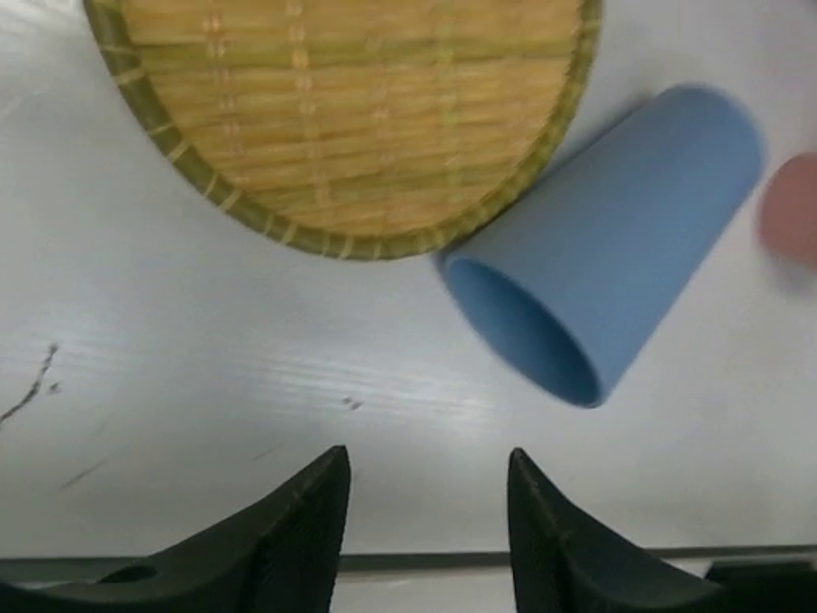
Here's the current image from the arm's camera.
Operator: In the camera view, which side of the blue cup @ (567, 284), left or right, faces away from the gripper?
Robot: right
Operator: Does a rightward nudge carry the blue cup @ (567, 284) toward the centre or away from the centre of the image?
Robot: away from the centre
